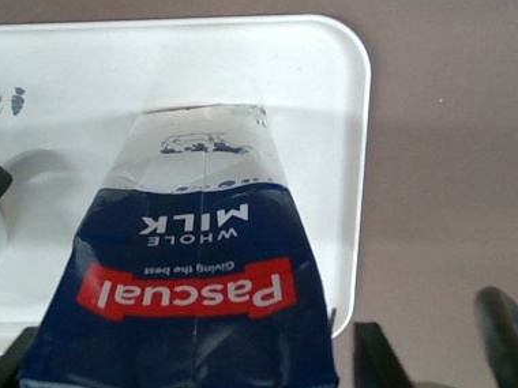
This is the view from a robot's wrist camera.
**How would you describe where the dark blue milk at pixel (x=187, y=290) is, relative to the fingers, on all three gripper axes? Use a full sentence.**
In the tool frame, the dark blue milk at pixel (x=187, y=290) is offset from the fingertips by 0.2 cm to the left, 2.4 cm up and 2.4 cm back.

